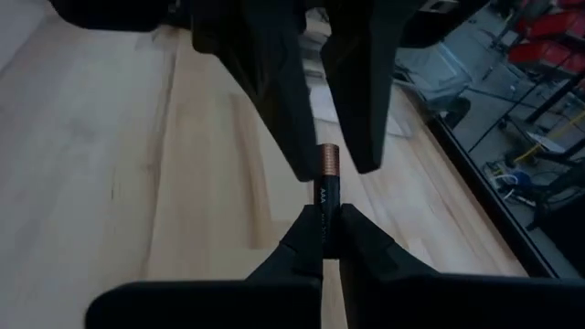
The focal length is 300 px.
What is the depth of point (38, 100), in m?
0.25
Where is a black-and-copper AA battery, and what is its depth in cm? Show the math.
Position in the image: (325, 185)
Edge pixels: (325, 143), (328, 258)
Apparent size = √((328 - 325)² + (258 - 143)²) = 115 px
Physical size ≈ 4.1 cm
Distance from the camera = focal length · physical size / apparent size = 300 · 4.1 / 115 = 10.7 cm
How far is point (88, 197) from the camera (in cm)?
21.4
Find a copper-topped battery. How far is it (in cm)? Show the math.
Position in the image: (330, 149)
Edge pixels: (329, 143), (330, 174)
Apparent size = √((330 - 329)² + (174 - 143)²) = 31 px
Physical size ≈ 1.2 cm
Distance from the camera = focal length · physical size / apparent size = 300 · 1.2 / 31 = 11.6 cm
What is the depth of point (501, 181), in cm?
200.9
